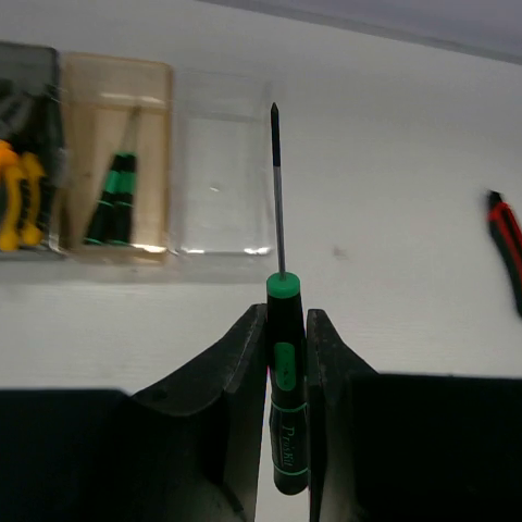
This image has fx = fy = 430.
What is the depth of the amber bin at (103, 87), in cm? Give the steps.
Real size ≈ 16.1 cm
Edge pixels: (112, 261), (117, 58)
Size in the image = sqrt((117 - 112)^2 + (261 - 58)^2) = 203 px
Distance = focal length * real size / size in the image = 430 * 16.1 / 203 = 34.1 cm
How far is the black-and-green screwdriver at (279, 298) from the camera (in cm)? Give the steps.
Real size ≈ 1.0 cm
Edge pixels: (267, 299), (300, 298)
Size in the image = sqrt((300 - 267)^2 + (299 - 298)^2) = 33 px
Distance = focal length * real size / size in the image = 430 * 1.0 / 33 = 13.0 cm
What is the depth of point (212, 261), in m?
0.389
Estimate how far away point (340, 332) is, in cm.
40.9
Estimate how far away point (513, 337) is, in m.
0.456
